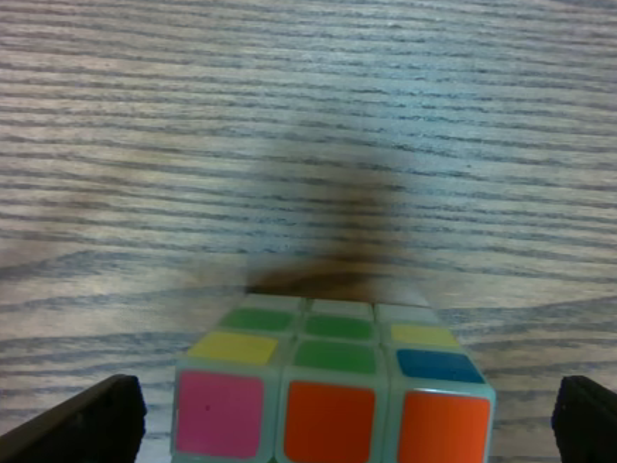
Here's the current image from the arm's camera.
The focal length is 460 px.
Point (425,381) is at a depth of 7.7 centimeters.
Checking point (100,137) against point (290,377), the farther from the camera turns out to be point (100,137).
Point (530,143) lies at a distance from point (290,377) of about 9.4 centimeters.
A string stretched from point (285,195) to point (328,250) would measure 2.0 centimeters.
In camera coordinates, point (328,250) has a depth of 13.2 centimeters.
Point (530,143) has a depth from the camera of 12.5 centimeters.
The vector from point (466,285) to point (100,137) has a length of 11.4 centimeters.
The estimated depth of point (466,285) from the camera is 12.9 centimeters.
